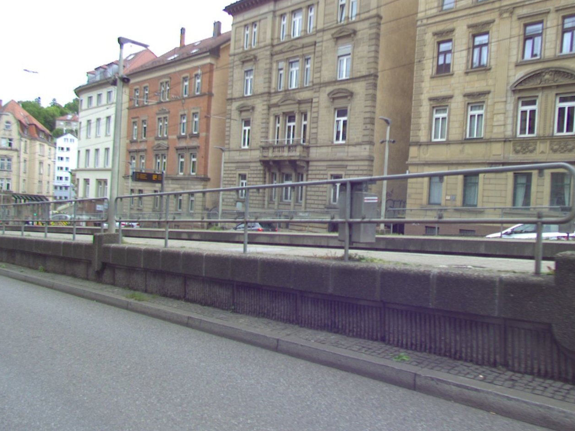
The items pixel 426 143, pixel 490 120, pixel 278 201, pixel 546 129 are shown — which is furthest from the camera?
pixel 278 201

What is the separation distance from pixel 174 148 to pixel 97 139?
17.0m

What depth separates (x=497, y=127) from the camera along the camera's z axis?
21737 millimetres

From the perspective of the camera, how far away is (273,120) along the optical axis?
3365cm

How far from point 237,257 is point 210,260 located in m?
0.72

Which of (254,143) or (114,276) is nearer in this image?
(114,276)

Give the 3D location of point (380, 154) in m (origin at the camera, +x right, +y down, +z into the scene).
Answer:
(5.80, -3.73, 28.14)

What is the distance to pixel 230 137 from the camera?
37.0m

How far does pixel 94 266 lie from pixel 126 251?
1368mm

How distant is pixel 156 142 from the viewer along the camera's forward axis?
45.2 metres

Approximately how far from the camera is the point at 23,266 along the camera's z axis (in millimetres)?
12425

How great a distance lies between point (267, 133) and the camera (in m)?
34.1

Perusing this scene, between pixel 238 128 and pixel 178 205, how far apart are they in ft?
34.7

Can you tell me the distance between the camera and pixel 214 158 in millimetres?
40335

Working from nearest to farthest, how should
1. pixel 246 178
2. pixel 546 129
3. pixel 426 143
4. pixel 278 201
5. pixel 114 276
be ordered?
pixel 114 276
pixel 546 129
pixel 426 143
pixel 278 201
pixel 246 178

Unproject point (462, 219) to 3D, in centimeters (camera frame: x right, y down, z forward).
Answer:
(161, 3, 410)

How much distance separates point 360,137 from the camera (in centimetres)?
2786

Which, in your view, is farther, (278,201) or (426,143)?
(278,201)

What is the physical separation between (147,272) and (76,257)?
2.54 m

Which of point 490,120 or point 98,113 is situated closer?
point 490,120

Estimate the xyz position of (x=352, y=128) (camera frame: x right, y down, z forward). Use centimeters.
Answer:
(407, -531, 2827)

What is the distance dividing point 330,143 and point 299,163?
8.43ft

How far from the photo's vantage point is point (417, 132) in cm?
2491
